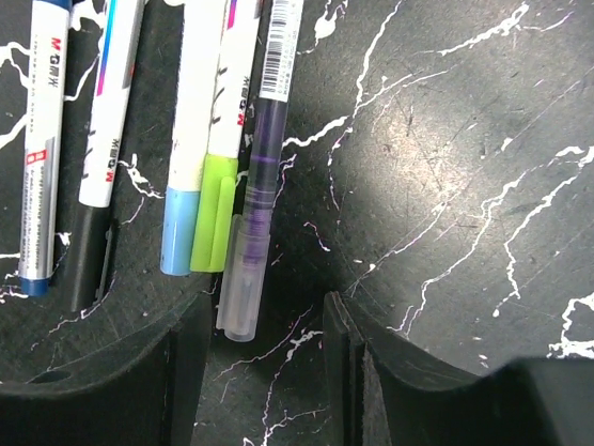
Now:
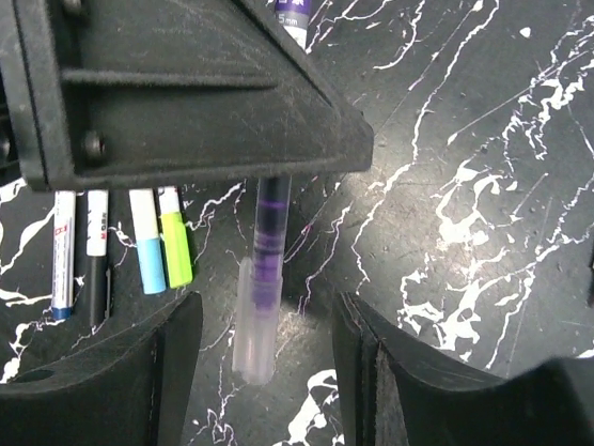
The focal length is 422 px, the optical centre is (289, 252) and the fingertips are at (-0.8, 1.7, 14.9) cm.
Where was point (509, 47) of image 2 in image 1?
out of view
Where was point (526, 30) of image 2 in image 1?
out of view
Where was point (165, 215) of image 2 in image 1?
[211, 157]
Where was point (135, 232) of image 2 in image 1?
[168, 177]
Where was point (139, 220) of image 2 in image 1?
[178, 160]
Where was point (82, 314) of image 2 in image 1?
[64, 290]
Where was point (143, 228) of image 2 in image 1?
[182, 173]
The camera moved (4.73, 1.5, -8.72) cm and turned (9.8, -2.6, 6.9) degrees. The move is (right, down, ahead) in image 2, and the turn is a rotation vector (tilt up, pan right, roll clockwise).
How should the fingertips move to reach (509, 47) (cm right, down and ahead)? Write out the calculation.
Match in image 1: out of view, so can't triangulate
Estimated depth: about 20.7 cm
Right of the camera: about 10.9 cm
Down from the camera: about -10.2 cm
Offset = (right, down, depth) - fingertips = (10.9, -10.2, 20.7) - (-0.8, 1.7, 14.9) = (11.7, -11.9, 5.8) cm
If I closed now, would that point be between the fingertips? no
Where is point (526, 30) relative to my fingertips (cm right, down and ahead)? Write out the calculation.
Match in image 1: out of view, so can't triangulate
Estimated depth: about 20.6 cm
Right of the camera: about 11.7 cm
Down from the camera: about -11.0 cm
Offset = (right, down, depth) - fingertips = (11.7, -11.0, 20.6) - (-0.8, 1.7, 14.9) = (12.5, -12.7, 5.7) cm
If I closed now, would that point be between the fingertips? no
